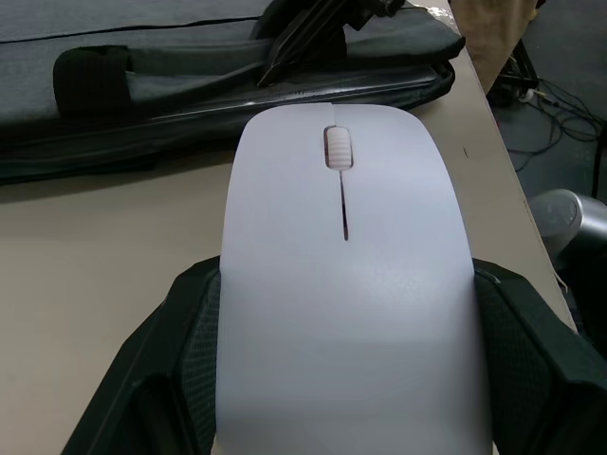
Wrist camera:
In the comparison between the spot at [198, 118] and the spot at [500, 322], the closer to the camera is the spot at [500, 322].
The range from the camera to the spot at [216, 418] is 2.9 inches.
The camera sees the spot at [181, 80] at a depth of 8.5 inches.
A string stretched from the spot at [156, 152] to the spot at [454, 103] would measure 8.4 inches.
Taking the spot at [444, 205] as the reference, the spot at [454, 103] is farther away by 7.4 inches.
Taking depth into account, the spot at [181, 80] and the spot at [444, 205] are 7.2 inches apart.
